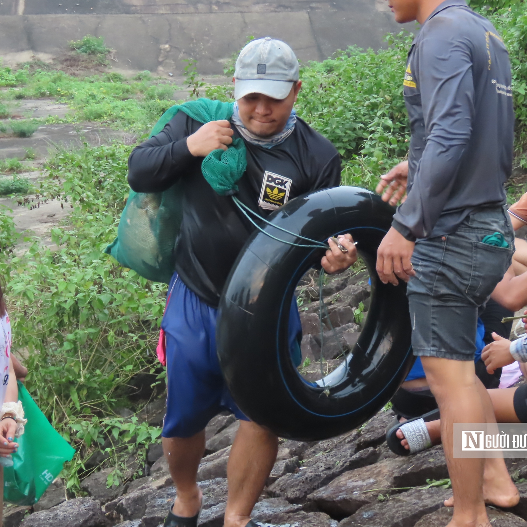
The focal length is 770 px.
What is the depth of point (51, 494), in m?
5.35
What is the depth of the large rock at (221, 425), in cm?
558.2
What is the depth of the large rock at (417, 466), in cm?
340.4
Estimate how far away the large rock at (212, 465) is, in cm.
451.2
